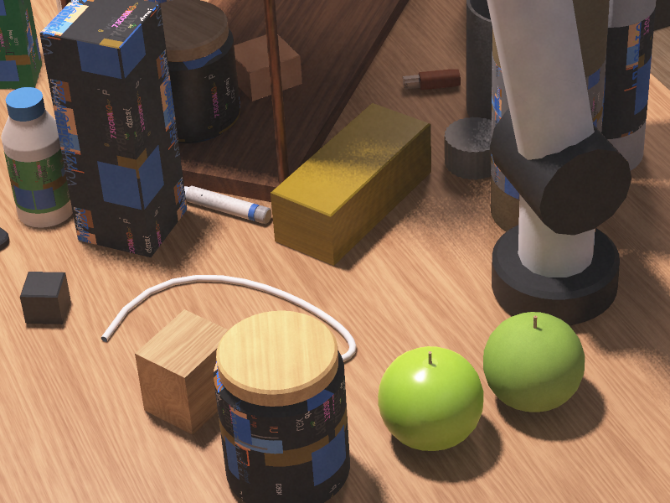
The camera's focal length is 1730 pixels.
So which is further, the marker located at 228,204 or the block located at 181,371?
the marker
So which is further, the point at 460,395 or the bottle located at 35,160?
the bottle located at 35,160
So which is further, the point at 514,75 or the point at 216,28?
the point at 216,28
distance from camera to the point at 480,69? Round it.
around 5 ft
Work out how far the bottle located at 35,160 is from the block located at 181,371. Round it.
around 1 ft
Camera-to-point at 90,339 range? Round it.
around 4 ft
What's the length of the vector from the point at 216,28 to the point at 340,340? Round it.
around 1 ft
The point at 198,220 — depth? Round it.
around 5 ft
